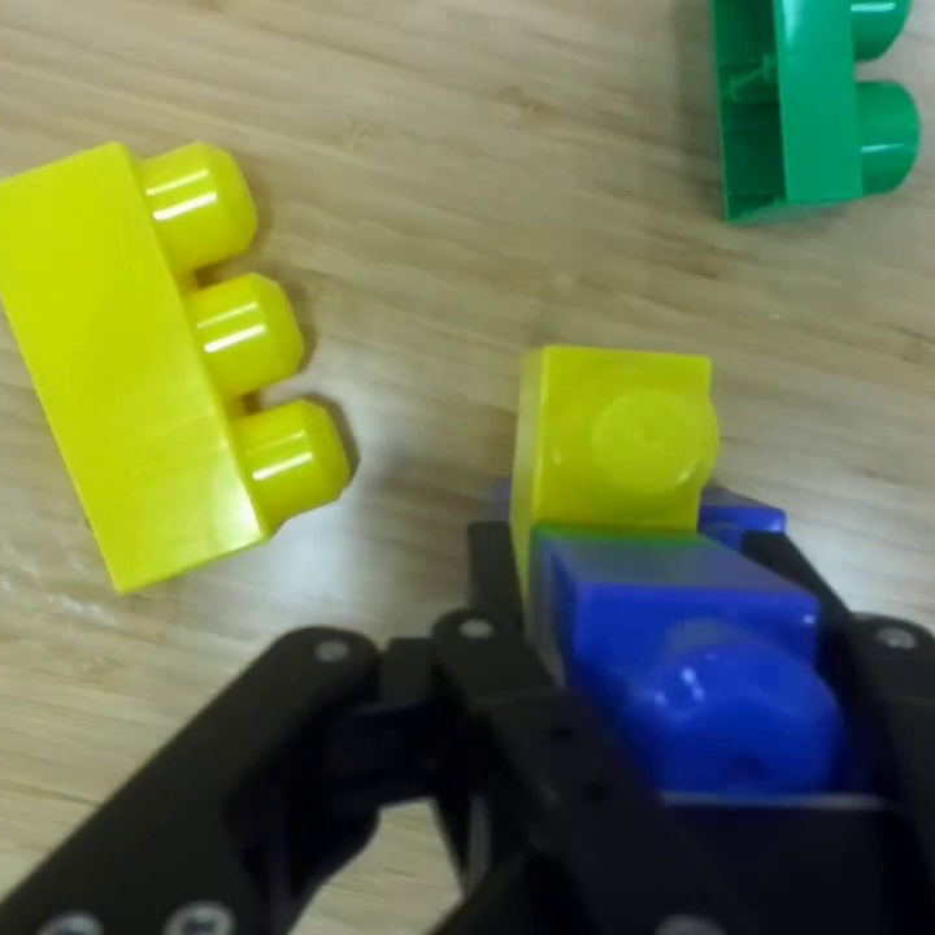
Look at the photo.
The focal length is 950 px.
Before I do anything, I need to know how wide the yellow three-stud plastic block at pixel (96, 369) is. Reply in plain English.
Answer: Width-wise, the yellow three-stud plastic block at pixel (96, 369) comes in at 6.0 centimeters.
Distance from the yellow three-stud plastic block at pixel (96, 369) to the green hollow plastic block at pixel (816, 103)? Reply in plain English.
Answer: The distance separating the green hollow plastic block at pixel (816, 103) and the yellow three-stud plastic block at pixel (96, 369) is roughly 17.1 centimeters.
Is the blue studded plastic block at pixel (707, 664) or the yellow three-stud plastic block at pixel (96, 369) the nearer one? Reply in plain English.
Answer: Measured from the camera, the closer of the blue studded plastic block at pixel (707, 664) and the yellow three-stud plastic block at pixel (96, 369) is the blue studded plastic block.
What's the real length of the yellow three-stud plastic block at pixel (96, 369), longest dimension? Reply in plain English.
Answer: A ruler laid along the yellow three-stud plastic block at pixel (96, 369) would read about 9.5 centimeters.
